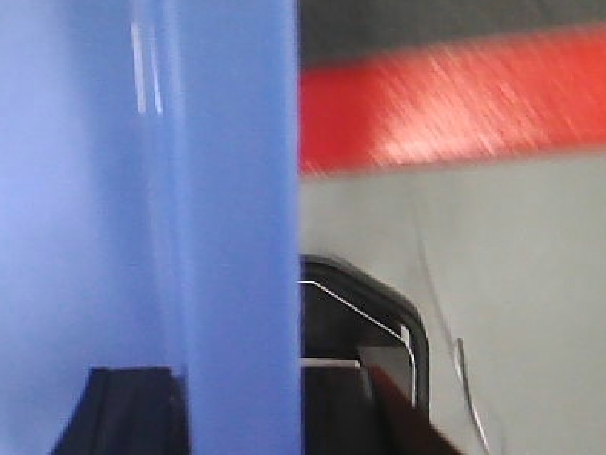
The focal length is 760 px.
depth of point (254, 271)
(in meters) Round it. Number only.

0.08

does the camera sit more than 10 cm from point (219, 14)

no

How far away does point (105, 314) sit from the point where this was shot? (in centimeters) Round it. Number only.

15

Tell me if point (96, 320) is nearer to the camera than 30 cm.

yes

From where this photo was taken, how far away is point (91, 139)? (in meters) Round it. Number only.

0.14

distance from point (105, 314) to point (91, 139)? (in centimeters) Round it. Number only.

4

